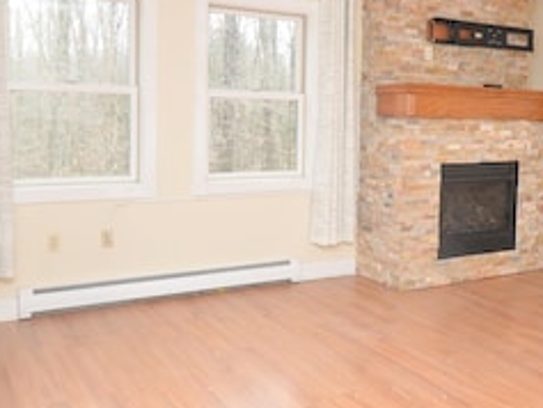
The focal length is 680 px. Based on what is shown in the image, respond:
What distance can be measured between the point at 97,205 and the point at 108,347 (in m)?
1.04

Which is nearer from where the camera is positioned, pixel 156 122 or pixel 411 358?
pixel 411 358

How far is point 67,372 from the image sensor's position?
11.9ft

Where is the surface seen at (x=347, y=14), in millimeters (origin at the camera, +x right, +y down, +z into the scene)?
(580, -1422, 4967)

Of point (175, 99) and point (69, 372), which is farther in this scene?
point (175, 99)

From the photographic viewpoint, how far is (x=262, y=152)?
5.17m

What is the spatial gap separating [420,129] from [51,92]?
2.48 meters

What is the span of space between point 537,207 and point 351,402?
10.1ft

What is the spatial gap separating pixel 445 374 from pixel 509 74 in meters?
3.13

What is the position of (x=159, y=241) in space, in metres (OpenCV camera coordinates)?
(-0.71, 0.23, 4.81)

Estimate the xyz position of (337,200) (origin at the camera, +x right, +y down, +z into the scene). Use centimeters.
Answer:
(53, -4, 520)

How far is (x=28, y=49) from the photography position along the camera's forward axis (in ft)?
14.5

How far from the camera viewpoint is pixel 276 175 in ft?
17.0

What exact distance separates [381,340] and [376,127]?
5.87ft

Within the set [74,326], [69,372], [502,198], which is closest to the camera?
[69,372]

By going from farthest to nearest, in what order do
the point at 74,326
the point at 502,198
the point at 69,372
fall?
the point at 502,198 > the point at 74,326 > the point at 69,372

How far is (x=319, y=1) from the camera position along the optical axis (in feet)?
16.4

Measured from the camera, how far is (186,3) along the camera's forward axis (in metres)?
4.63

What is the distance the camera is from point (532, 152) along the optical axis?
535 centimetres

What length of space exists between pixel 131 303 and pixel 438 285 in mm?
2180

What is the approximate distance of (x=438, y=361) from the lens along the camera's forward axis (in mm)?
3587

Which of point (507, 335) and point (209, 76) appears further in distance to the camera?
point (209, 76)

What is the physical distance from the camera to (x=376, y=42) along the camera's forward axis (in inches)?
199
